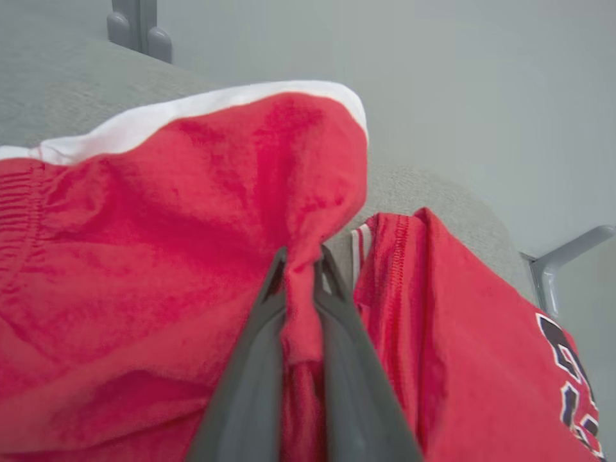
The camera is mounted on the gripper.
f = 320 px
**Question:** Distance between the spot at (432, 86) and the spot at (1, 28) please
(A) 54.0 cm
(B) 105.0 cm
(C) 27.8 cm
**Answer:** (A) 54.0 cm

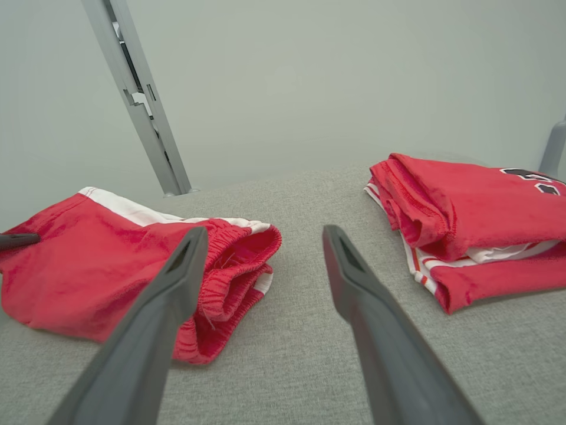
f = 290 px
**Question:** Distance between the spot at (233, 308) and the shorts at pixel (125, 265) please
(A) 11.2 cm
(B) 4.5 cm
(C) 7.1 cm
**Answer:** (A) 11.2 cm

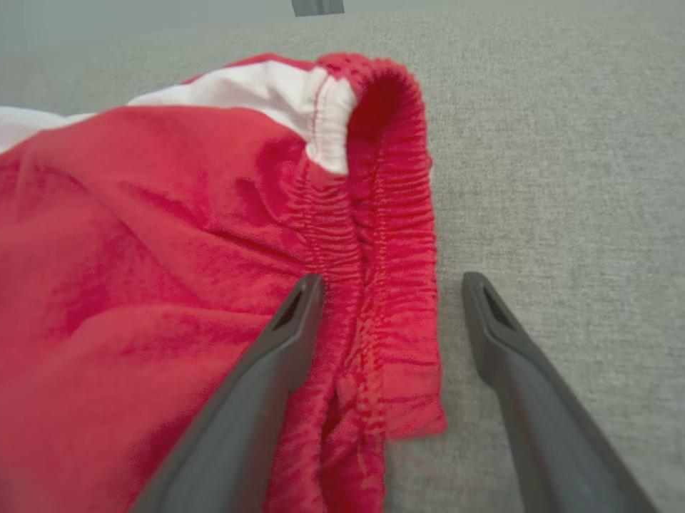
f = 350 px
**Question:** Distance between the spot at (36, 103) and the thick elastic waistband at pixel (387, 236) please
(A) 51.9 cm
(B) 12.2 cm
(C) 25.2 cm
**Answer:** (C) 25.2 cm

